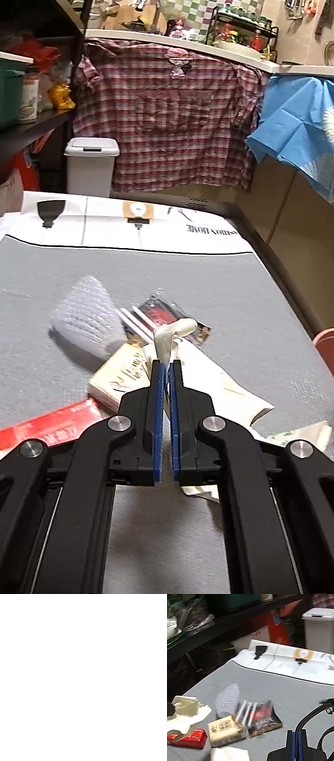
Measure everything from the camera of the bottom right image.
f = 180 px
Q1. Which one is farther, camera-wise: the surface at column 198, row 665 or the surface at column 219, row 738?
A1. surface at column 198, row 665

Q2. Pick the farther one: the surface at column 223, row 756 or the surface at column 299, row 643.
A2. surface at column 299, row 643

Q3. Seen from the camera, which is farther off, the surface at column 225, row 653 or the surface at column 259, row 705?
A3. surface at column 225, row 653

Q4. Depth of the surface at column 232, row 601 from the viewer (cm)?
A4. 65.2

